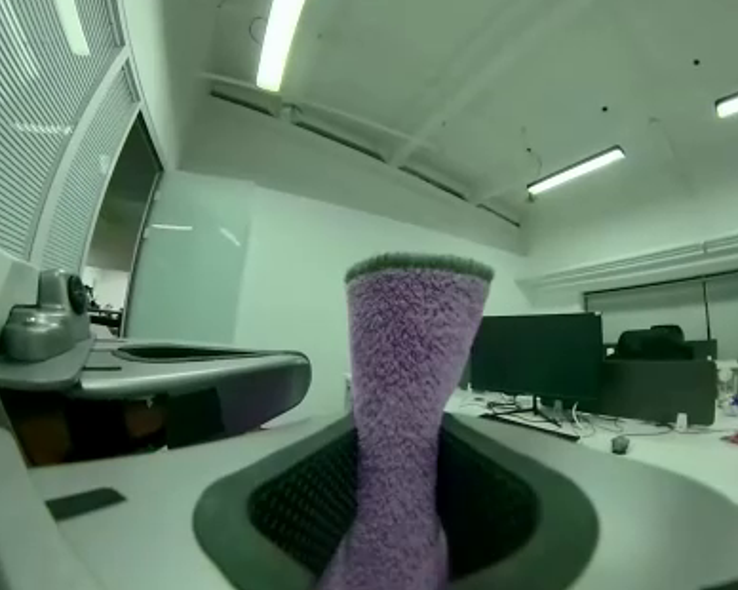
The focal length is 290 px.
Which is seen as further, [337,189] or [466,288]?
[337,189]

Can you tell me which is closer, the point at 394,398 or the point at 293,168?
the point at 394,398

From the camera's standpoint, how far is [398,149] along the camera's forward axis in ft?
11.390

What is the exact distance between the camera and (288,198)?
309.5cm

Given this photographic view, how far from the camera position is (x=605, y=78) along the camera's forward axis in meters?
1.755

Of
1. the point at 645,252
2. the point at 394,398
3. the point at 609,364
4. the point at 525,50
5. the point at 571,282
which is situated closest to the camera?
the point at 394,398

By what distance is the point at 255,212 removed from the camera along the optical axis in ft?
9.566

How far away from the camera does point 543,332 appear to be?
113.3 cm

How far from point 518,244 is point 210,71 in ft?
17.327

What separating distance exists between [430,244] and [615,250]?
2606 mm

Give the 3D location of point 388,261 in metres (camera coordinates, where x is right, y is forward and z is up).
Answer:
(0.007, 0.100, 0.012)

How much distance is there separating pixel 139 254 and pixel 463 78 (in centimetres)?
346.1

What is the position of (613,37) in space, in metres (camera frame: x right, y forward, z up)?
(2.007, 1.331, 2.141)

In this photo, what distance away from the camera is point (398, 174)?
3.825m

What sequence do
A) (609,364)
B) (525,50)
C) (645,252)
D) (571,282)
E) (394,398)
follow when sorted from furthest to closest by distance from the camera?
(571,282), (645,252), (525,50), (609,364), (394,398)

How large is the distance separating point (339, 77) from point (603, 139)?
3.184 meters

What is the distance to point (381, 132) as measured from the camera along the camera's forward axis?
3443 mm

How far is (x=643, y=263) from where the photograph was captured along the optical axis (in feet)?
8.773

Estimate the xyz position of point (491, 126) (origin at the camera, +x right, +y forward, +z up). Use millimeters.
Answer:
(1437, 2878, 1999)

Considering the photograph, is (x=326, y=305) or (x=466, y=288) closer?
(x=466, y=288)

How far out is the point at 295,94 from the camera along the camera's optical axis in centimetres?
272.8

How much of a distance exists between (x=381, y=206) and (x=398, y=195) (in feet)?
1.185

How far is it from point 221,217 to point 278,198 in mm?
682
